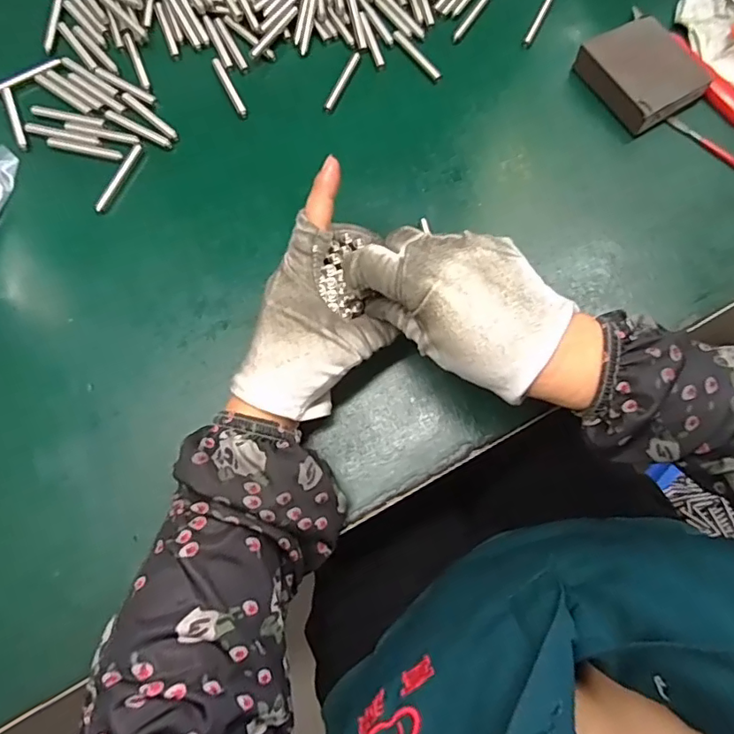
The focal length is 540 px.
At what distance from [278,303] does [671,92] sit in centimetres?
32.4

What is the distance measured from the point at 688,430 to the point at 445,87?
310 millimetres

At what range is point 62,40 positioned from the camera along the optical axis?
43.8 centimetres

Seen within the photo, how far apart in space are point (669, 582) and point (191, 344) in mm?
306

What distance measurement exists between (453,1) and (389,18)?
0.189 feet

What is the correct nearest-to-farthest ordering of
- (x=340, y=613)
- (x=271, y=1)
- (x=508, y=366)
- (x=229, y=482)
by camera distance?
(x=508, y=366) < (x=229, y=482) < (x=271, y=1) < (x=340, y=613)

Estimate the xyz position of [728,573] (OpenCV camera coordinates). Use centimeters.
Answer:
(16.1, 9.0, 23.7)

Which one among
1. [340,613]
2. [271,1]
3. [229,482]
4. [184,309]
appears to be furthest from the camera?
[340,613]

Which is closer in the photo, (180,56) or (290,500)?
(290,500)

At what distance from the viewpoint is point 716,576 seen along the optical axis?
9.29 inches

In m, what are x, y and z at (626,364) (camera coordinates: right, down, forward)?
(0.129, -0.002, 0.257)

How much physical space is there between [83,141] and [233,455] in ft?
0.94

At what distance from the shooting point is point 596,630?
22.5 centimetres

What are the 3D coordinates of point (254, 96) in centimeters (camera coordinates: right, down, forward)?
(-9.0, -21.9, 41.8)

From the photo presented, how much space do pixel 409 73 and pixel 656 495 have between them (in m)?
0.43

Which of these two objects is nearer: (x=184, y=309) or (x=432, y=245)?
(x=432, y=245)

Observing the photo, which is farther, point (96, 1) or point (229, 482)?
point (96, 1)

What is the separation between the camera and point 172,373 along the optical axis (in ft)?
1.23

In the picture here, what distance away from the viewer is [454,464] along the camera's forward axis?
0.35 m

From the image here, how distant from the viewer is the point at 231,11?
0.43 m

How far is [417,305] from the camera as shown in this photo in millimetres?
263

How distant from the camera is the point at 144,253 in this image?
1.297 ft

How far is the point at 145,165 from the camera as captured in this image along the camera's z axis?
40.8 centimetres
